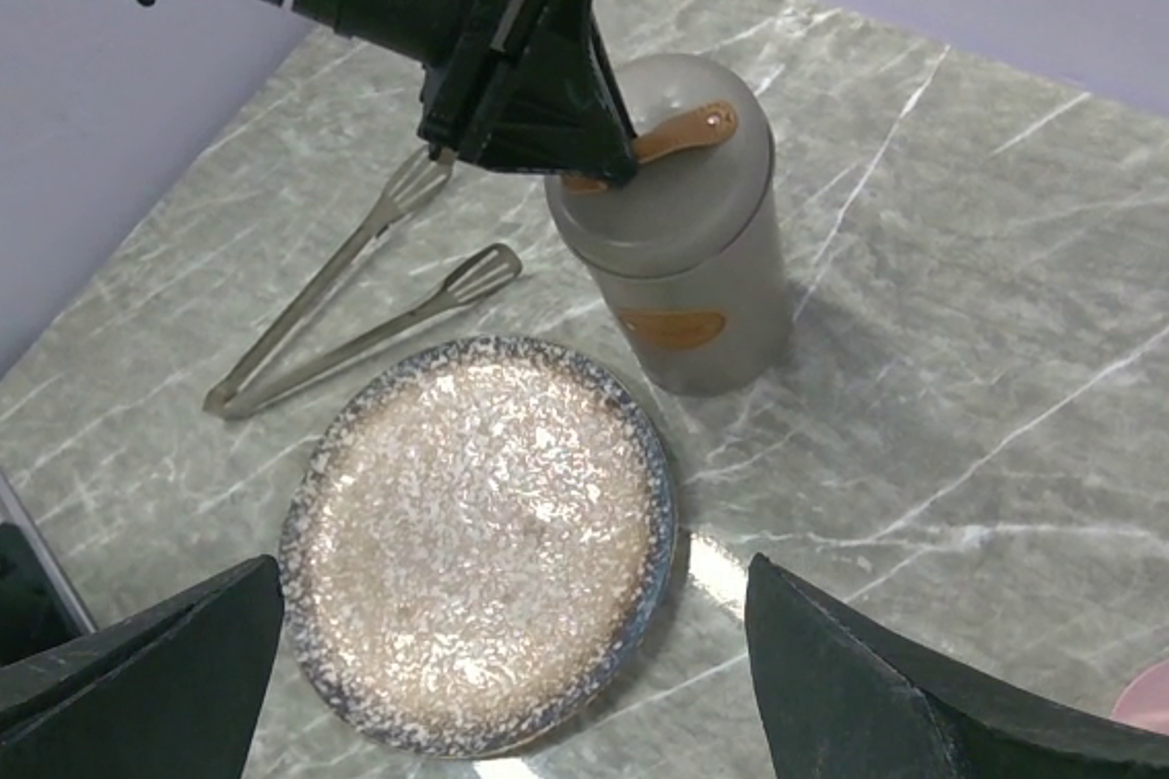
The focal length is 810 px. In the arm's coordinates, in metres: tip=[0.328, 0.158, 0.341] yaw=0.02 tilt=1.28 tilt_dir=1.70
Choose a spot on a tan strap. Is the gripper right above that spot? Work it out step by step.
Tan strap: pixel (702, 126)
Where the gripper would land: (745, 727)
Offset right in the picture ≈ 0.026 m (as if seen from straight overhead; perspective puts the point's pixel left of the landing spot)
Offset up in the picture ≈ 0.243 m
Picture right, in the arm's axes = (cos(yaw), sin(yaw)) = (cos(0.02), sin(0.02)) = (1.000, 0.020)
Picture up, in the arm's axes = (-sin(yaw), cos(yaw)) = (-0.020, 1.000)
Move = offset right · picture right + offset up · picture up = 0.026 · (1.000, 0.020) + 0.243 · (-0.020, 1.000) = (0.021, 0.244) m
Goal = tip + move = (0.328, 0.158) + (0.021, 0.244) = (0.349, 0.402) m
Distance to move = √(0.021² + 0.244²) = 0.245 m
Lined up (within 0.02 m)? 0.245 ≥ 0.02, so no
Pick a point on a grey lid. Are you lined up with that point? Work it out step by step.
Grey lid: pixel (689, 202)
Where the gripper would land: (745, 727)
Offset right in the picture ≈ 0.016 m (as if seen from straight overhead; perspective puts the point's pixel left of the landing spot)
Offset up in the picture ≈ 0.211 m
Picture right, in the arm's axes = (cos(yaw), sin(yaw)) = (cos(0.02), sin(0.02)) = (1.000, 0.020)
Picture up, in the arm's axes = (-sin(yaw), cos(yaw)) = (-0.020, 1.000)
Move = offset right · picture right + offset up · picture up = 0.016 · (1.000, 0.020) + 0.211 · (-0.020, 1.000) = (0.012, 0.211) m
Goal = tip + move = (0.328, 0.158) + (0.012, 0.211) = (0.340, 0.369) m
Distance to move = √(0.012² + 0.211²) = 0.211 m
Lined up (within 0.02 m)? 0.211 ≥ 0.02, so no
